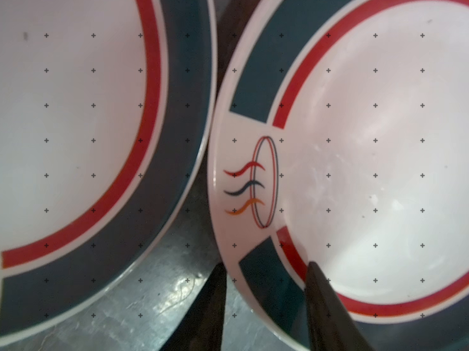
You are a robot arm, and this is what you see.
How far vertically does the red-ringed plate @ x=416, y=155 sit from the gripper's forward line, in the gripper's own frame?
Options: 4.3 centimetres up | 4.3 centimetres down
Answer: 4.3 centimetres up
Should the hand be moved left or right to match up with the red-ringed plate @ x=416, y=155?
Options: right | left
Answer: right
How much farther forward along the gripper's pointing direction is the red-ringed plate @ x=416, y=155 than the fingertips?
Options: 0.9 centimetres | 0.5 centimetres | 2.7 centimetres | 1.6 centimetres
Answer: 2.7 centimetres
